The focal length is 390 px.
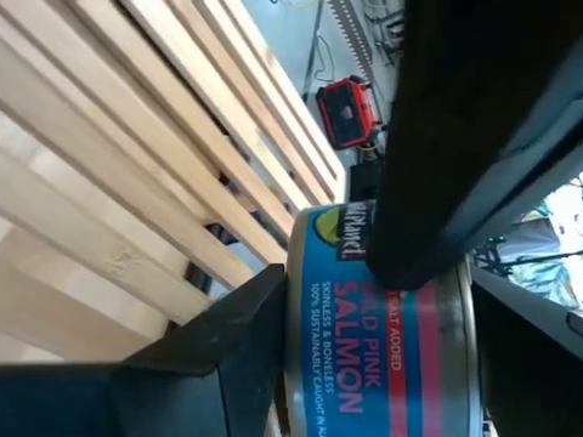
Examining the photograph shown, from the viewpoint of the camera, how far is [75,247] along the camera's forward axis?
13.3cm

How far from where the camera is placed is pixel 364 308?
9.0cm

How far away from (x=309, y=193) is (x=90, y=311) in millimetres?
183

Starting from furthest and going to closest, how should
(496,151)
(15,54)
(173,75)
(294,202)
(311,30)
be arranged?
(311,30), (294,202), (173,75), (15,54), (496,151)

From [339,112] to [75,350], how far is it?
2.713 m

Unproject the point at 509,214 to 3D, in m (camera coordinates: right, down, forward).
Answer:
(0.047, -0.001, 0.080)

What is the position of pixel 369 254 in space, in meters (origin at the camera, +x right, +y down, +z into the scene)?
(0.018, 0.008, 0.089)

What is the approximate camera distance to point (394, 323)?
87 millimetres

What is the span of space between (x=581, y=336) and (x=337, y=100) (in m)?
2.807

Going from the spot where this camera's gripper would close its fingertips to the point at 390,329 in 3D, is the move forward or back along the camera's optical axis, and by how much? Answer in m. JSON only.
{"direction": "back", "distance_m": 0.021}

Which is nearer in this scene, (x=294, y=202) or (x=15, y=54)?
(x=15, y=54)

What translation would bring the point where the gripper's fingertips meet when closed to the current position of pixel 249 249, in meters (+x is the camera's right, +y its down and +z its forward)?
(-0.042, -0.002, 0.103)

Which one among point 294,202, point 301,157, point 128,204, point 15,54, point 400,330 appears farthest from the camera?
point 301,157

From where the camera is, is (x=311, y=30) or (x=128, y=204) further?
(x=311, y=30)

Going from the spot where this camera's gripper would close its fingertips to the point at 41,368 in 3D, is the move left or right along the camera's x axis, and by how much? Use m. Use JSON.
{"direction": "left", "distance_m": 0.043}

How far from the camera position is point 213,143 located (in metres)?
0.207

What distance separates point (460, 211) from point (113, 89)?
0.478ft

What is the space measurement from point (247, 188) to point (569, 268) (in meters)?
3.804

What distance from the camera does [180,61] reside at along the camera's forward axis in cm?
19.9

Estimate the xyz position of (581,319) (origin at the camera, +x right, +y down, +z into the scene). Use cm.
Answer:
(5.2, 1.8, 6.6)

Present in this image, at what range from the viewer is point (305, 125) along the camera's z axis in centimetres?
31.2

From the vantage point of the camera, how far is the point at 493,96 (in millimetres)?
60

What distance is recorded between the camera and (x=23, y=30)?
5.48 inches

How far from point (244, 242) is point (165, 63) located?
0.098 metres

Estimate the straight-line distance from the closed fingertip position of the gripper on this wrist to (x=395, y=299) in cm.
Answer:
1.9

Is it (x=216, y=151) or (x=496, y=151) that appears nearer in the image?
(x=496, y=151)

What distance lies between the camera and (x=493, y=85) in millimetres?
60
